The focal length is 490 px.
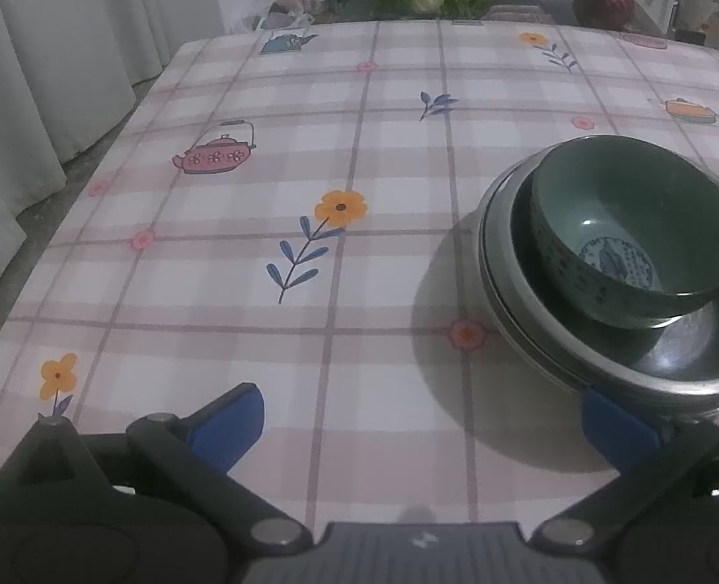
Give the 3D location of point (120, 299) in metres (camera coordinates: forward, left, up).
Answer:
(0.310, 0.164, -0.006)

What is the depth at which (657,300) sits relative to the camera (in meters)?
0.186

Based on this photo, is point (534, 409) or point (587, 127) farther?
point (587, 127)

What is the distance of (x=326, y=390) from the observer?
10.06 inches

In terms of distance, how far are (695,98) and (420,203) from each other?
34.8 centimetres

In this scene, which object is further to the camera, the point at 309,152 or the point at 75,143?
the point at 75,143

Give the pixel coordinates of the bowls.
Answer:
(637, 272)

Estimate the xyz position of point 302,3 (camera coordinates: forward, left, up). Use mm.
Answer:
(1707, 258, 1130)

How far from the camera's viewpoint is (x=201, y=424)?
112 millimetres

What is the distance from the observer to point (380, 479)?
0.223 m

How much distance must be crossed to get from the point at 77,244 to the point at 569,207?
0.360 metres

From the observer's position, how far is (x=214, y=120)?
43.5 centimetres

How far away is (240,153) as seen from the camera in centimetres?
39.5

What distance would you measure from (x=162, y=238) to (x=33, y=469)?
0.941ft

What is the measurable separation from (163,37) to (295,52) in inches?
56.53

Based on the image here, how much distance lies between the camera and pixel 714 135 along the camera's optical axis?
361 millimetres

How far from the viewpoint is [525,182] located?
247mm
